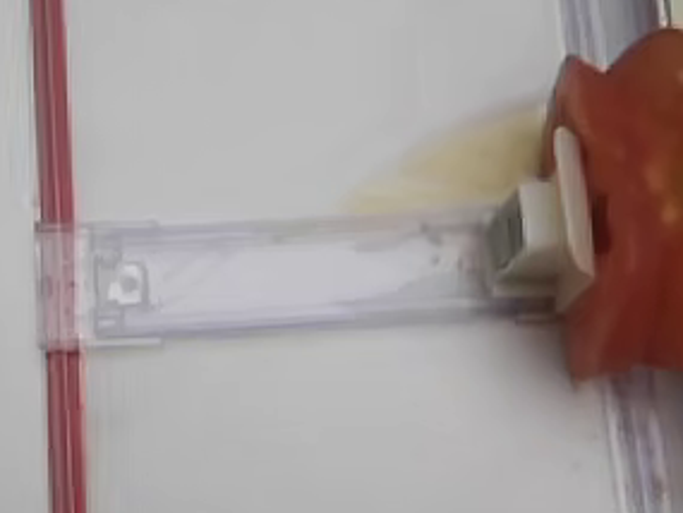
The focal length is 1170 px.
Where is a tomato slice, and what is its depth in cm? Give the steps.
Pixel: (674, 298)
Opposite edges: (632, 48), (672, 366)
Apparent span = sqrt((672 - 632)^2 + (366 - 48)^2) = 321 px
Real span: about 8.7 cm
Distance = focal length * real span / apparent span = 1170 * 8.7 / 321 = 31.7 cm
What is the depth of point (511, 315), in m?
0.352
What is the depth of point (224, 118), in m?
0.364
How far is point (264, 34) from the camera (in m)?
0.369
